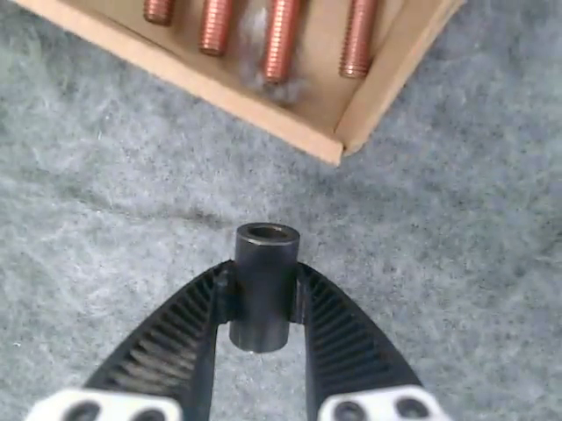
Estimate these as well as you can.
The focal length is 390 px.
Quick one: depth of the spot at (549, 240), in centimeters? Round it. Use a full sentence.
Looking through the camera, the spot at (549, 240) is about 15 centimeters away.
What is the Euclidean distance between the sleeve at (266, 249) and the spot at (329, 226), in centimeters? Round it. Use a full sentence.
Measured in 3D, the distance from the sleeve at (266, 249) to the spot at (329, 226) is 4 centimeters.
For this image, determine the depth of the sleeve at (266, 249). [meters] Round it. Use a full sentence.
Seen from the camera, the sleeve at (266, 249) lies at a depth of 0.12 meters.
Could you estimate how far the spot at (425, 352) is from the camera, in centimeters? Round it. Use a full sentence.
In camera coordinates, the spot at (425, 352) has a depth of 16 centimeters.
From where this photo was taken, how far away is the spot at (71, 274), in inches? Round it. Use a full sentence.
The distance between the lens and the spot at (71, 274) is 6 inches.
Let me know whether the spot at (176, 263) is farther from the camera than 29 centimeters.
no
